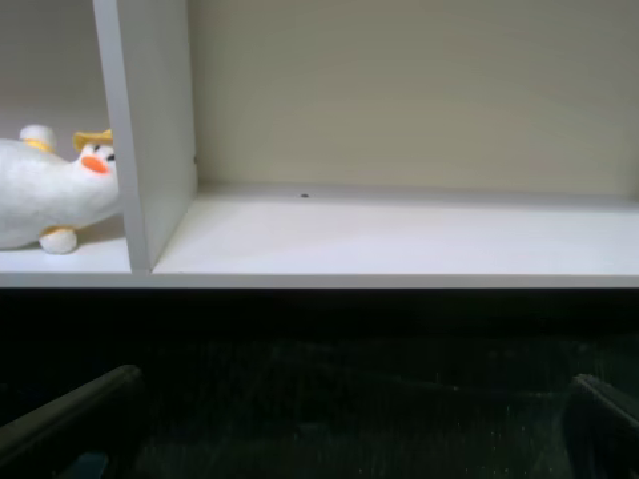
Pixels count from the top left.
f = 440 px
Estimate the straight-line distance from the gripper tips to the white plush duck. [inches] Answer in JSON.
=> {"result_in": 11.8}
